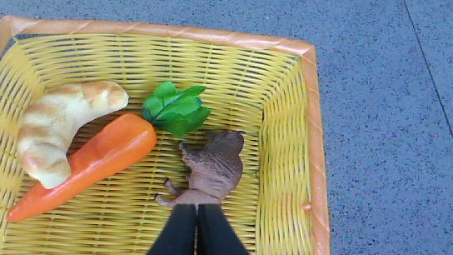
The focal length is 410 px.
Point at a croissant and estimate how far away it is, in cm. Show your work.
Location: (50, 122)
Endpoints: (25, 170), (97, 81)
Apparent size = sqrt((97 - 25)^2 + (170 - 81)^2) = 114 px
Real size ≈ 10.2 cm
Distance = focal length * real size / apparent size = 410 * 10.2 / 114 = 36.7 cm
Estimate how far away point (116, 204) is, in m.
0.366
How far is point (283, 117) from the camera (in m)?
0.375
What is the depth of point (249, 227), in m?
0.362
